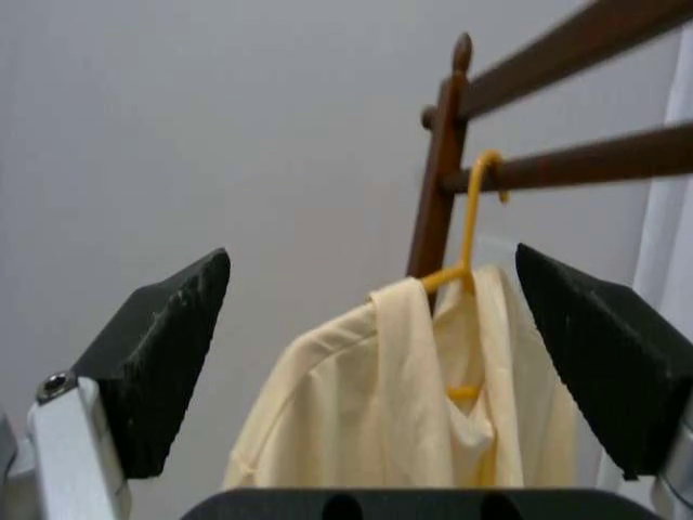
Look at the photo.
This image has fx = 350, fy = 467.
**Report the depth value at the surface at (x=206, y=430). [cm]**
57.2

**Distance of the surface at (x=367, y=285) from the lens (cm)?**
57.6

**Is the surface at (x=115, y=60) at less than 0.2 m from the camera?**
No.

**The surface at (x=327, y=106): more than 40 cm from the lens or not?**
Yes.

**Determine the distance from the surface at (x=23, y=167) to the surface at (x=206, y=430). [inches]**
16.1

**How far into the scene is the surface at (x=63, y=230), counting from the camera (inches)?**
21.3

